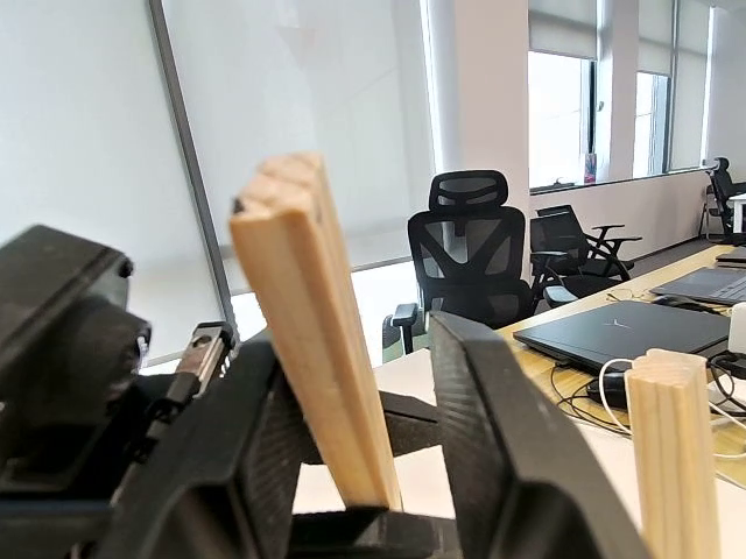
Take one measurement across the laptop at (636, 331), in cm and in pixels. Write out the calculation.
Real span ≈ 36.0 cm
Edges: (539, 350), (720, 316)
Span in the image = √((720 - 539)² + (350 - 316)²) = 184 px
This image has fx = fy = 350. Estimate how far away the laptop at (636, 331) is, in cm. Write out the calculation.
Distance = focal length · real span / span in the image = 350 · 36.0 / 184 = 68.5 cm
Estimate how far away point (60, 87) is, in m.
1.116
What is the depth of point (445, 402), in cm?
8.9
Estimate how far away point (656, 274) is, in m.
1.072
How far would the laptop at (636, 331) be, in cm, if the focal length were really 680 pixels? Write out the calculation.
Distance = focal length · real span / span in the image = 680 · 36.0 / 184 = 133.0 cm
